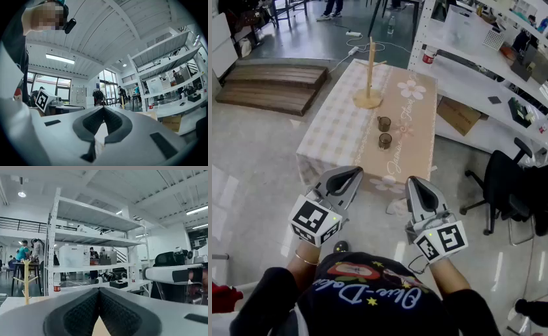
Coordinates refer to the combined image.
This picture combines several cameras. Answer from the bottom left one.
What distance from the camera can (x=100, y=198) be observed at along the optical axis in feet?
7.098

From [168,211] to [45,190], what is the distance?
5.916m

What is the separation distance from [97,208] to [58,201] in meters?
0.553

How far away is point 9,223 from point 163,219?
826.6 cm

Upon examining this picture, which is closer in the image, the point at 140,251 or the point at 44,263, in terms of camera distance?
the point at 44,263

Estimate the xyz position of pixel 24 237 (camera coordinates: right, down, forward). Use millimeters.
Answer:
(-4806, -846, 4699)

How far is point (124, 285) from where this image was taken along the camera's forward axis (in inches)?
61.33

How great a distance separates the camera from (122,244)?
2.063m

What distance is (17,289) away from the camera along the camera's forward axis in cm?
195.3

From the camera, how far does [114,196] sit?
7.519 feet

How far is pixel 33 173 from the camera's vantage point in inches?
43.79

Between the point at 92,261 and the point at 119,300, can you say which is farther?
the point at 92,261

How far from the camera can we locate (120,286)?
59.65 inches

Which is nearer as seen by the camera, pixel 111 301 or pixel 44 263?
pixel 111 301

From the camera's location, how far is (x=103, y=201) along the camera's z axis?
2.291 m

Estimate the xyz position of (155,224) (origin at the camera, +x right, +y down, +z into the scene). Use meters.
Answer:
(2.289, -1.217, 3.887)

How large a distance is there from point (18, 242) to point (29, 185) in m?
3.332
